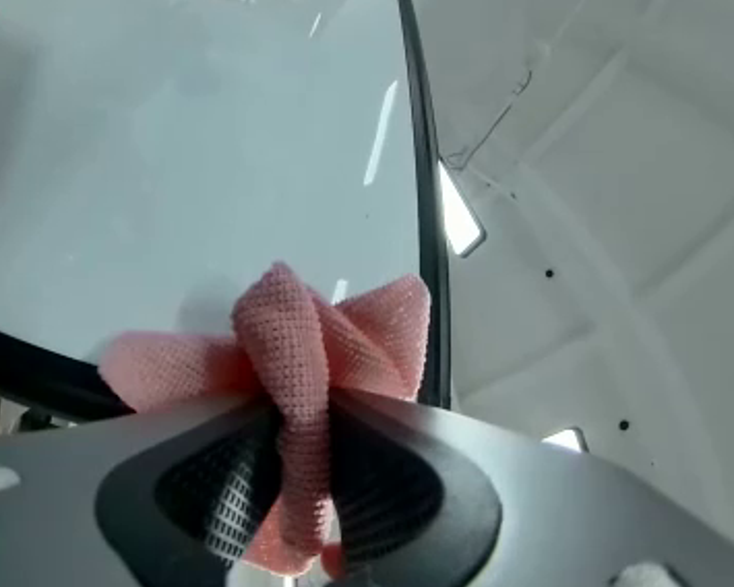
i need the depth for point (106, 133)
(in cm) Return JSON.

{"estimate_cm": 9.2}

Estimate the camera's range to point (474, 288). (in cm) Return JSON.

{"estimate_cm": 271.6}

What's the z-distance of the cloth at (311, 348) from the camera, in cm? Return JSON.

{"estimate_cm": 9.5}

